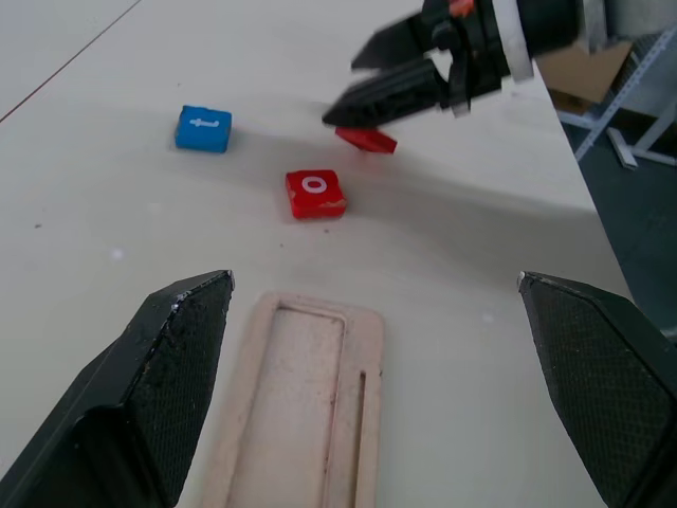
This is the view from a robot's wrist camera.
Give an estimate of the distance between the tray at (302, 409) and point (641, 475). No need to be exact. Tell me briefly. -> roughly 13 centimeters
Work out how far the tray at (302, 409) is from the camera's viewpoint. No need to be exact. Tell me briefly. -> Somewhere near 17 centimeters.
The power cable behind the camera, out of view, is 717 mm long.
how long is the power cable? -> The power cable is 717 mm long.
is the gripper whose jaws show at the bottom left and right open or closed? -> It's open, with a wide gap between the jaws.
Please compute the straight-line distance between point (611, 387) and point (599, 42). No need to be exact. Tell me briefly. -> 20 centimeters or so.
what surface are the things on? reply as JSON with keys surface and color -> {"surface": "table", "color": "white"}
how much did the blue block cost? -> I can't tell the blue block's price from a photo.
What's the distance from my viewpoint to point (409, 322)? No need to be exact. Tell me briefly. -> Roughly 20 centimeters.
